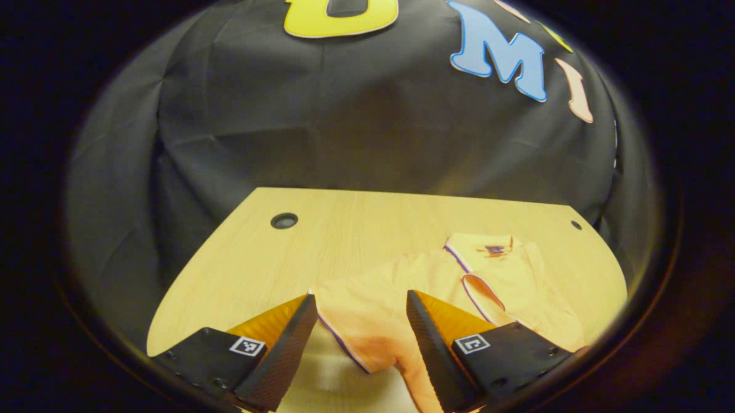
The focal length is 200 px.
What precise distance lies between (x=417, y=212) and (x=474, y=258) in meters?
0.187

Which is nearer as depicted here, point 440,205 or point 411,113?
point 411,113

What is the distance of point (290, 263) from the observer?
0.900 ft

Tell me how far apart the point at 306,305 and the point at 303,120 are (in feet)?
1.406

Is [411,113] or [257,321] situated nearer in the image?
[257,321]

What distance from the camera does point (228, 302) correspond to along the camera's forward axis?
18.9 centimetres

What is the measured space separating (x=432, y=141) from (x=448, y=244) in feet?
0.902

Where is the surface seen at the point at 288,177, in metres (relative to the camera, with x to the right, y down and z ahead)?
(-0.209, -0.088, 0.487)

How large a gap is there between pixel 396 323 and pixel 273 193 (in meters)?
0.445

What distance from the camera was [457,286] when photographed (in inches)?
9.72

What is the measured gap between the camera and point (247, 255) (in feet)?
0.910

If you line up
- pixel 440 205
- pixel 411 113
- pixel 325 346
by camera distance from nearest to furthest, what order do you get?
pixel 325 346 → pixel 411 113 → pixel 440 205

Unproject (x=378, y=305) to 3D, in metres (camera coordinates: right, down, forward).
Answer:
(0.015, 0.141, 0.220)

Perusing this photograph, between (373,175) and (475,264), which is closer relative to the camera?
(475,264)

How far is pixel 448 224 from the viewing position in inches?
15.99

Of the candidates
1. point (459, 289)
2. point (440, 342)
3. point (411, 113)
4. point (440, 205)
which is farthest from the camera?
point (440, 205)

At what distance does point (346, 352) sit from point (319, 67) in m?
0.566

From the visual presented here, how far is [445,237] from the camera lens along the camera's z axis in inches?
14.32

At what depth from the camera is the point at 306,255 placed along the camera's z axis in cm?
29.5

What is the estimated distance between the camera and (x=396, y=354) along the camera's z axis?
0.157 meters

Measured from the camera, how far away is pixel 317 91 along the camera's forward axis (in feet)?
1.184

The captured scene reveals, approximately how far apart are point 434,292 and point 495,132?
455mm

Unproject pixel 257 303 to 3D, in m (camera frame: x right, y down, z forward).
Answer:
(-0.142, 0.144, 0.199)
